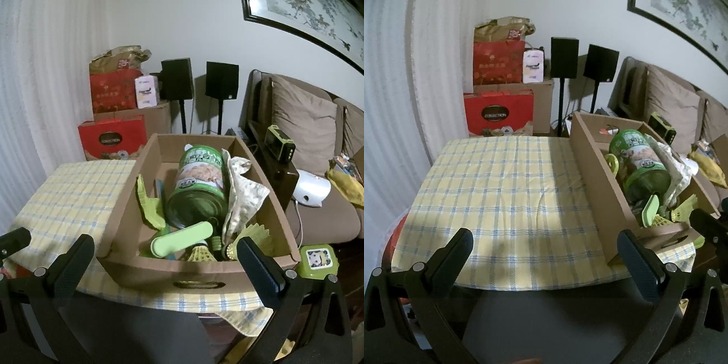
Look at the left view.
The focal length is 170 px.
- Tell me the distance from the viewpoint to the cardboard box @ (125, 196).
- around 9.6 inches
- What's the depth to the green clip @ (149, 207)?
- around 11.7 inches
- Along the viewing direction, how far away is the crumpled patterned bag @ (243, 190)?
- around 9.7 inches
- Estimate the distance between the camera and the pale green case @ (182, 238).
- around 9.1 inches
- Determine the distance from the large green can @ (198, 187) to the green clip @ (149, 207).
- around 4.1 inches
